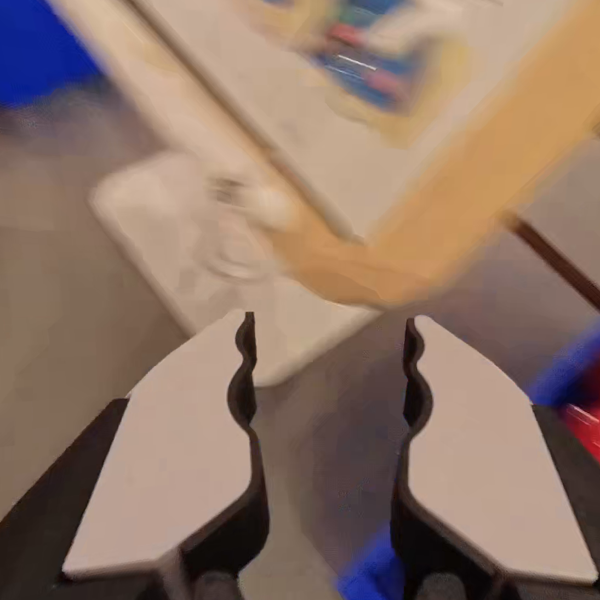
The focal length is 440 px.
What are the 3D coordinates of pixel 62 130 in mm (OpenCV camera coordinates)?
(-213, -148, 436)

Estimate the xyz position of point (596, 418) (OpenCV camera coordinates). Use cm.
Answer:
(18.5, 7.6, 25.5)

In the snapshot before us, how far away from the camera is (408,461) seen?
0.076 m

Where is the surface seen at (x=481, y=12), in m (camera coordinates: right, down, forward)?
(0.056, -0.086, 0.142)

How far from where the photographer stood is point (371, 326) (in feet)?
1.137

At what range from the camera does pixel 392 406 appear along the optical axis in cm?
31.4

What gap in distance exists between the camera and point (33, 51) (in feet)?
1.377

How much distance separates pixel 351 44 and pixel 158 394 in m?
0.141

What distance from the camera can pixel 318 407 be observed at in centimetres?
31.2

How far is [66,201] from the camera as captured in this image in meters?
0.396

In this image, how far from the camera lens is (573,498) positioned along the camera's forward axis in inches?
2.63

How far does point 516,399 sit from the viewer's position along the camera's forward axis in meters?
0.089

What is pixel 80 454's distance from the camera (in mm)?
80
